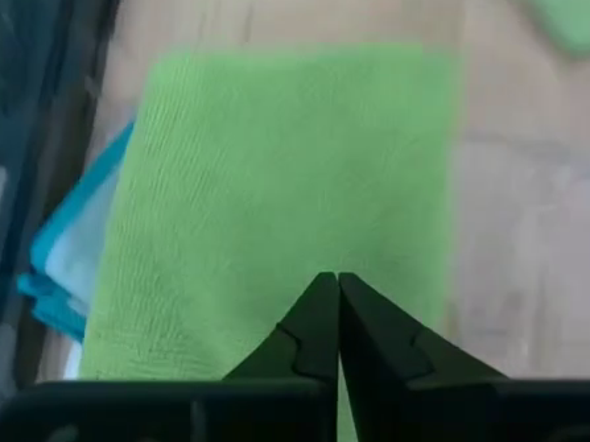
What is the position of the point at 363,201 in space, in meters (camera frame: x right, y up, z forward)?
(0.021, 0.006, 0.128)

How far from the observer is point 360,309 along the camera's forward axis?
3.25 inches

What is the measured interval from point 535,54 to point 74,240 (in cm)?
20.1

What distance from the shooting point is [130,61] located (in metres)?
0.194

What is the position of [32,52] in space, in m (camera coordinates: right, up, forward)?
(-0.115, 0.074, 0.186)

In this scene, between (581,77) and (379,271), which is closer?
(379,271)

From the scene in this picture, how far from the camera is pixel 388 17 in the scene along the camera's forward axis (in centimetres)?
18.9

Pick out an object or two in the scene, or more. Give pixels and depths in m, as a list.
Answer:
- folded lime green towel (284, 177): 0.130 m

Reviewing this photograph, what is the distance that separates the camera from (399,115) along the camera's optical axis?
130 mm

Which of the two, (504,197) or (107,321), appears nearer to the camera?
(107,321)

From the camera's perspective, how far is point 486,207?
176mm

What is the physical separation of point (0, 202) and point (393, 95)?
162mm

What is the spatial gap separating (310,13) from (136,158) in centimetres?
11.1

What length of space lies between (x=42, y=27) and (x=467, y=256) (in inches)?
8.16

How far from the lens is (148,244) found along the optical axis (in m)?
0.127

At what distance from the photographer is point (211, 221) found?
0.128 meters

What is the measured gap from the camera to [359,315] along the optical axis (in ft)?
0.263

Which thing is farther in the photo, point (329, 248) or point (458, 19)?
point (458, 19)
